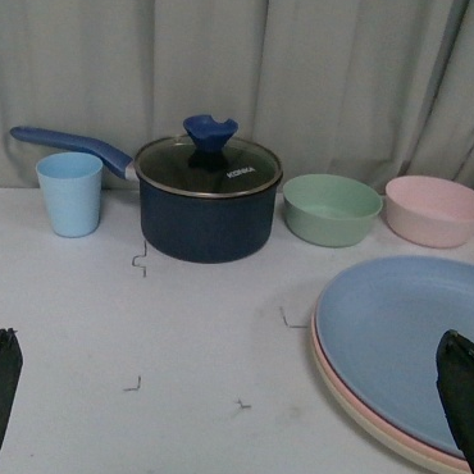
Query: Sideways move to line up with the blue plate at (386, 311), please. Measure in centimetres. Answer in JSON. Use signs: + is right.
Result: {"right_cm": 19.8}
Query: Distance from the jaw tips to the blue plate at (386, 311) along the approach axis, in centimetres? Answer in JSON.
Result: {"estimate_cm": 30.5}
